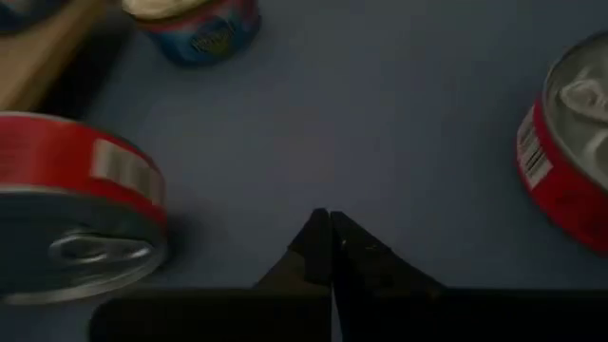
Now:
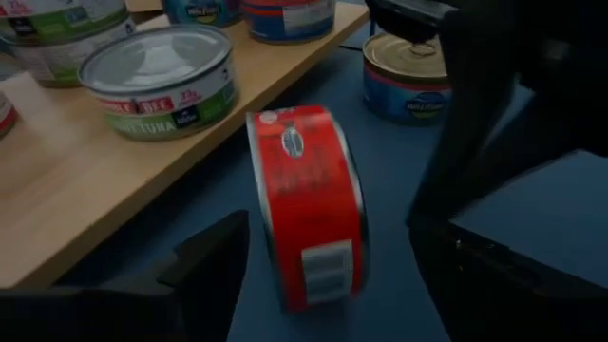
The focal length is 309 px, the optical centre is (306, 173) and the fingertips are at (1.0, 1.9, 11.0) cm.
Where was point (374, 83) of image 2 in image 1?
[157, 35]
